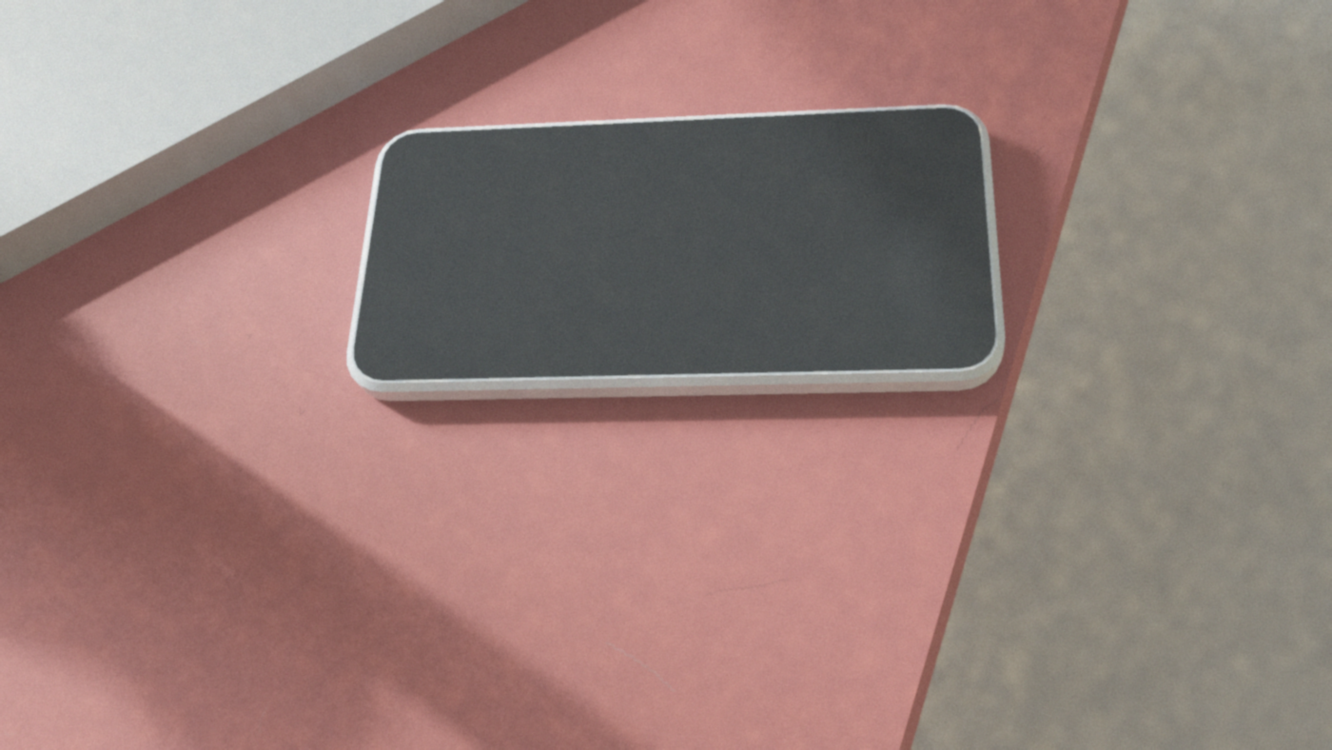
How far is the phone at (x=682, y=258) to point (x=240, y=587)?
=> 0.118 metres
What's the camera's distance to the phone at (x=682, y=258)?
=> 0.283 metres
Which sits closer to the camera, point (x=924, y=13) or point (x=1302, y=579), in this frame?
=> point (x=924, y=13)
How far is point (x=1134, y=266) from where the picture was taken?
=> 1.175 metres
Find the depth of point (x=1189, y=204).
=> 1.194 metres
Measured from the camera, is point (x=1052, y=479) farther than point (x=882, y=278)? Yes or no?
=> yes
